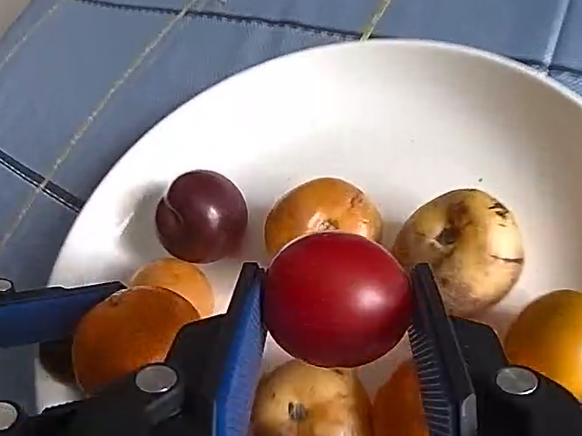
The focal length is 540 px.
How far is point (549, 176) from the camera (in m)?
0.211
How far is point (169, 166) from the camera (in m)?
0.257
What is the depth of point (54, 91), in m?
0.372
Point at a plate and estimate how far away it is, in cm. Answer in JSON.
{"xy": [422, 107], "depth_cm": 24.9}
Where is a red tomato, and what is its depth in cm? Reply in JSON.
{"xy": [339, 297], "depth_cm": 10.8}
